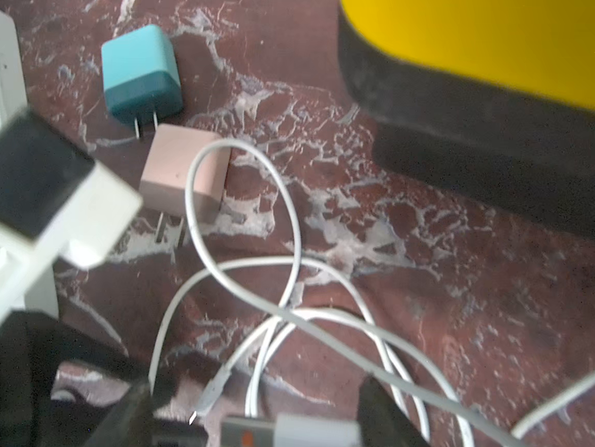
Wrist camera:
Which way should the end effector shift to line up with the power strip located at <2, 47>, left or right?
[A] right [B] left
B
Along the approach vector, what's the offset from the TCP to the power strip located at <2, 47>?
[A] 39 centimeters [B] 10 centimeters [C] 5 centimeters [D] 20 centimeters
D
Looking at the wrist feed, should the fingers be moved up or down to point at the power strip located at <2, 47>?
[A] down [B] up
B
